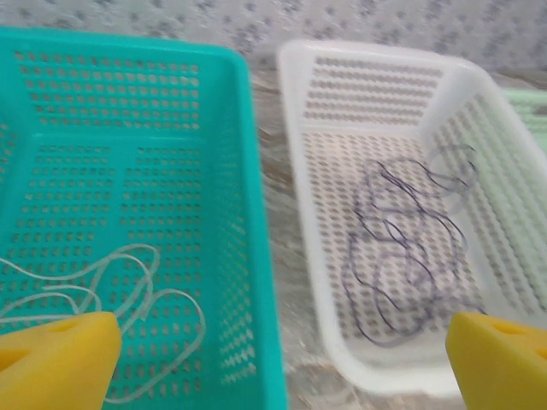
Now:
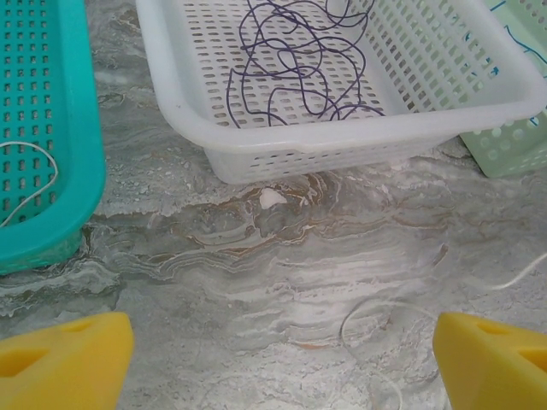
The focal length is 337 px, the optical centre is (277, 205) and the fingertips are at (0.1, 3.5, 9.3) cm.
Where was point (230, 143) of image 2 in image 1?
[373, 386]
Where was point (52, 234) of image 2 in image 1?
out of view
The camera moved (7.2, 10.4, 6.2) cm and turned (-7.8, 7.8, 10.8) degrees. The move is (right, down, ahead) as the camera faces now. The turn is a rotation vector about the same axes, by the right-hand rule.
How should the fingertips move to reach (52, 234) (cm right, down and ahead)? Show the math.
Same point in image 1: out of view, so can't triangulate
Depth ≈ 12.1 cm
Right of the camera = (x − centre x) × depth / focal length = (52 − 277) × 12.1 / 337 = -8.1 cm
Down from the camera = (y − centre y) × depth / focal length = (234 − 205) × 12.1 / 337 = 1.0 cm
Offset = (right, down, depth) − fingertips = (-8.1, 1.0, 12.1) − (0.1, 3.5, 9.3) = (-8.2, -2.5, 2.8) cm
Between the fingers? no
